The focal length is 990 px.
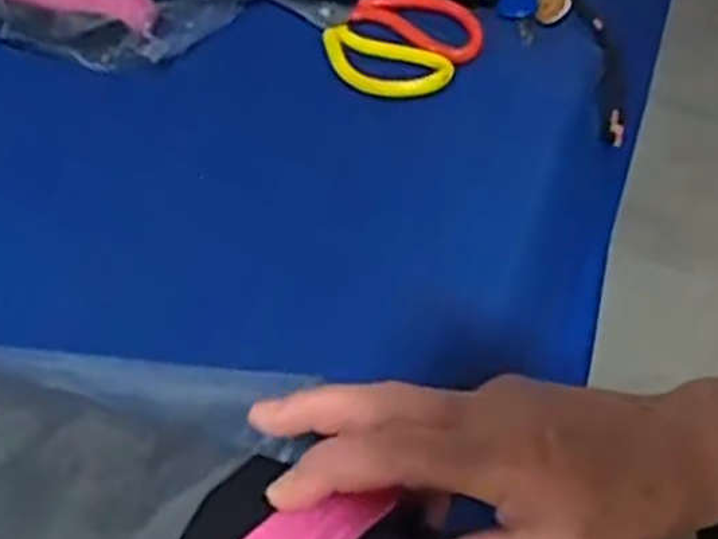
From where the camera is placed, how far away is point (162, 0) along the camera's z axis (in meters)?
0.755

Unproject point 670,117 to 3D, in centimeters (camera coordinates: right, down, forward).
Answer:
(54.7, -26.7, 170.4)

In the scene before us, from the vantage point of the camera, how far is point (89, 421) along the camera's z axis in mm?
441

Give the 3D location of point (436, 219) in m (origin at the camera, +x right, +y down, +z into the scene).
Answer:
(0.070, -0.046, 0.893)

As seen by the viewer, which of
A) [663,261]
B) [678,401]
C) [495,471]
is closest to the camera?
[495,471]

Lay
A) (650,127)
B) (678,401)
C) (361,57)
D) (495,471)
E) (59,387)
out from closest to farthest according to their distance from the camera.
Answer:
(495,471) → (678,401) → (59,387) → (361,57) → (650,127)

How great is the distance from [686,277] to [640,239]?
85 mm

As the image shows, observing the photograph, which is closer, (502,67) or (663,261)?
(502,67)

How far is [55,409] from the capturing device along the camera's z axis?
44.7cm

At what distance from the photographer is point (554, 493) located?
37.3 centimetres

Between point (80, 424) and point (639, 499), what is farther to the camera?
point (80, 424)

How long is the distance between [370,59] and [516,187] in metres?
0.210

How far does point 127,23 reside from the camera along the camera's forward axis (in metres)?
0.704

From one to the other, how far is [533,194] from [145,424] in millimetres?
498

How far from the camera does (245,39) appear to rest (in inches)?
31.49

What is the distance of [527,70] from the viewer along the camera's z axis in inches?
28.96

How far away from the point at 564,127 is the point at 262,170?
272 mm

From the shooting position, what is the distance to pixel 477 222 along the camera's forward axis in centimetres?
88.6

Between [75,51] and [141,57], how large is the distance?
61 millimetres

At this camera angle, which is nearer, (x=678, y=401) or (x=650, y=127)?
(x=678, y=401)

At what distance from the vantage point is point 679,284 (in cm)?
142.7

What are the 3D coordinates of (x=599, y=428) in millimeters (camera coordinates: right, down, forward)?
(93, 61, 386)

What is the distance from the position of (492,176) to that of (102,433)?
1.600ft
